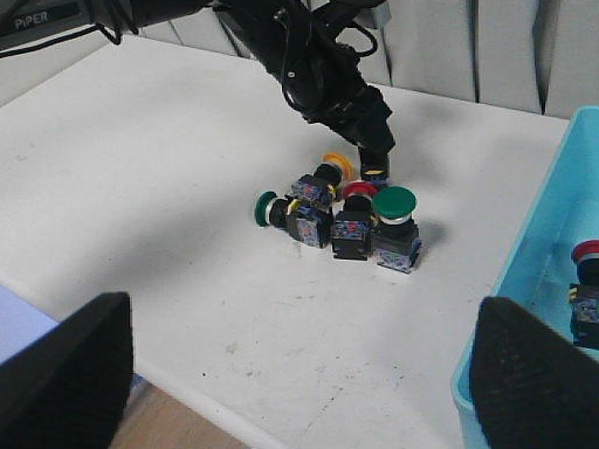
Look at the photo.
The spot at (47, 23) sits 14.7 in from the camera.
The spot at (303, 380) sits 18.5 in from the camera.
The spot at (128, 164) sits 29.0 in from the camera.
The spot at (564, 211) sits 20.3 in from the camera.
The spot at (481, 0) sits 23.5 in from the camera.
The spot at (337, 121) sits 20.5 in from the camera.
